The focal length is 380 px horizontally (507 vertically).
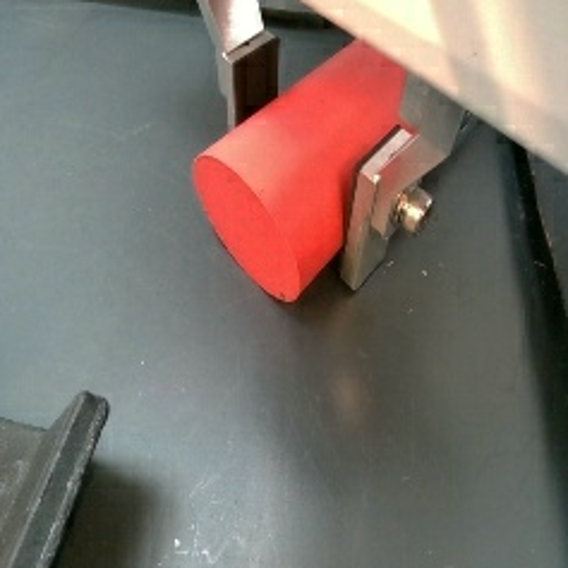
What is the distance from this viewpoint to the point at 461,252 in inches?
5.69

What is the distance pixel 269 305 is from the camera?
0.436ft

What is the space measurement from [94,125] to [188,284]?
9.4cm

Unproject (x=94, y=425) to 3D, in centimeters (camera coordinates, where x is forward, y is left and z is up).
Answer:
(7.6, 3.9, -2.2)

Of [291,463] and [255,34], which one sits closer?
[291,463]

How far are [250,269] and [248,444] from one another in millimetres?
48

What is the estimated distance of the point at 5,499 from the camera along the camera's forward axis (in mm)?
96

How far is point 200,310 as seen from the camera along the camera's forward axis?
132 millimetres

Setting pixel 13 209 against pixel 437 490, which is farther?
pixel 13 209

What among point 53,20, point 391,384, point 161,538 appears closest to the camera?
point 161,538

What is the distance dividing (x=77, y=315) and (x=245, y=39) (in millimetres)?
95

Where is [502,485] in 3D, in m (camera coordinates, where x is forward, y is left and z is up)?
(0.105, -0.061, -0.042)

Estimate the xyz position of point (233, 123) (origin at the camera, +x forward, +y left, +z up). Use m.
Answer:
(0.142, 0.019, 0.046)

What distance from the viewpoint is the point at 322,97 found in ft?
0.428

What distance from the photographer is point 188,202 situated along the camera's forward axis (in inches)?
6.20

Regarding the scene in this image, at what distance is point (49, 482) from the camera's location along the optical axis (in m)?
0.069

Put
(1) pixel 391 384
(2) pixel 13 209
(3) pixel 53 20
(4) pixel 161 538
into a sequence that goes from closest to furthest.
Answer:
1. (4) pixel 161 538
2. (1) pixel 391 384
3. (2) pixel 13 209
4. (3) pixel 53 20

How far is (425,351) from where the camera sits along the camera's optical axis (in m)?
0.125

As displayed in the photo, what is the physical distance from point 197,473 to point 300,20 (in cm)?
20.3

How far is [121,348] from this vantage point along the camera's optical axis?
12.4 centimetres

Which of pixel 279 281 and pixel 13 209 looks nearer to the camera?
pixel 279 281

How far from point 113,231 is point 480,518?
0.145m

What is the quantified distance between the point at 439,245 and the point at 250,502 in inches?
3.92
